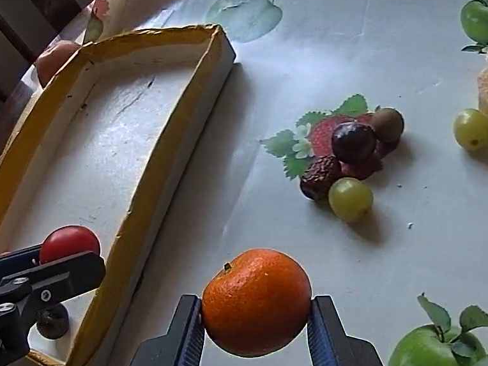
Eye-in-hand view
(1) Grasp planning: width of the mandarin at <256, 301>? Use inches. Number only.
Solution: 1.4
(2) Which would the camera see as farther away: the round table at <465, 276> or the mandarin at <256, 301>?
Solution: round table
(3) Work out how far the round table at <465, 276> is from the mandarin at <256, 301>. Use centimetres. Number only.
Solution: 12.9
